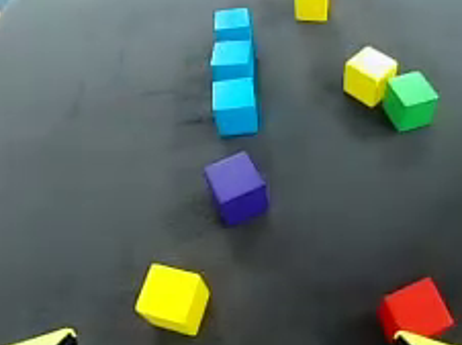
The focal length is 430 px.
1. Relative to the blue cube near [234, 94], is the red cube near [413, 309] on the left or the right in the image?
right
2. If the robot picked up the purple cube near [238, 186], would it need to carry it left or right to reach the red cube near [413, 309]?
right
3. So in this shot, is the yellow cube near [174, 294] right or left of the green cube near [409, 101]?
left
